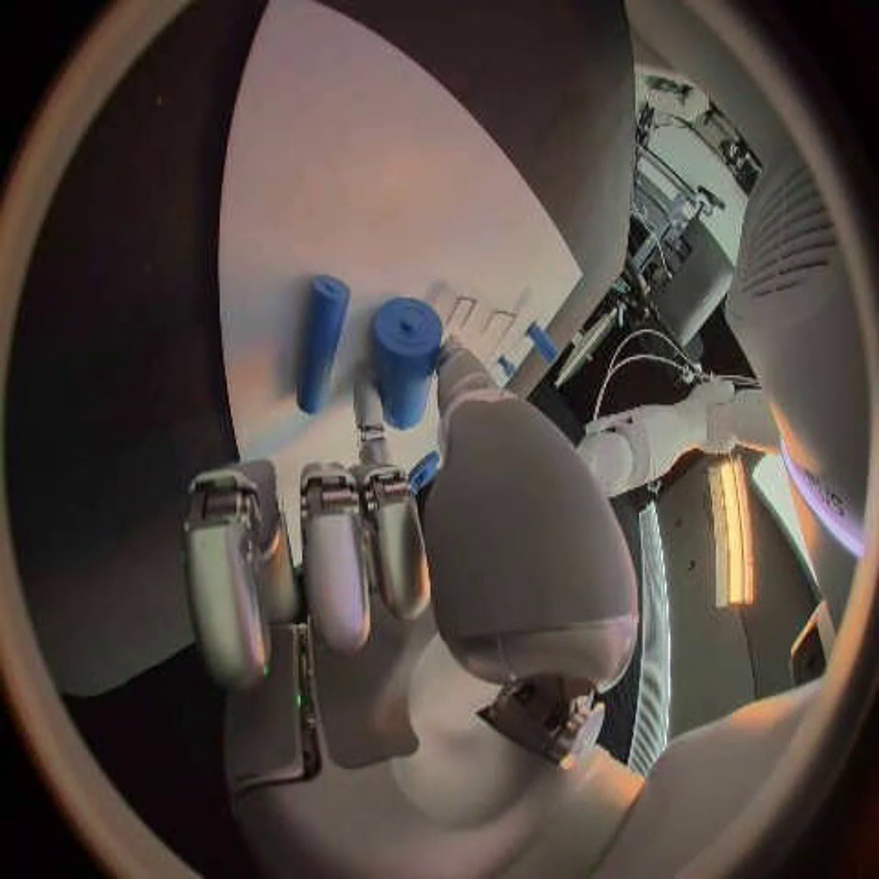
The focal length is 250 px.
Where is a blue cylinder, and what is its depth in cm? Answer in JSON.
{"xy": [328, 306], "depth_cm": 7.5}
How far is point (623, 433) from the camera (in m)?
0.334
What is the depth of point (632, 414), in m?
0.340
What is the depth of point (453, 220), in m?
0.097
